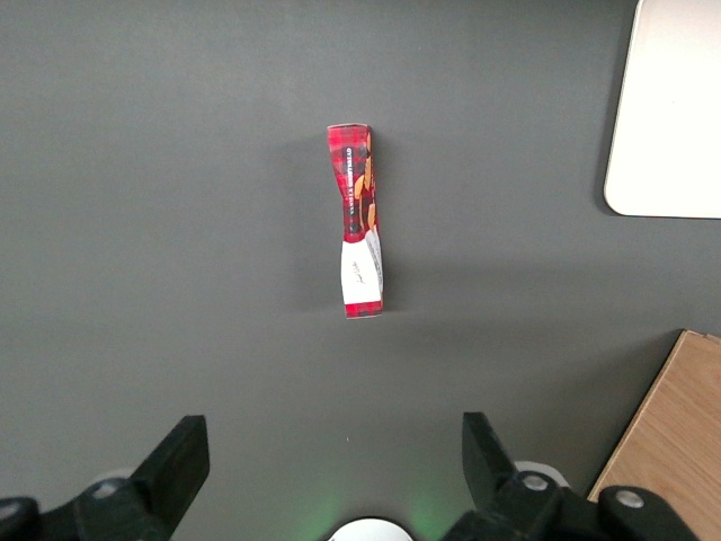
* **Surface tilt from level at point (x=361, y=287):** 3 degrees
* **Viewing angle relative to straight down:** 15 degrees
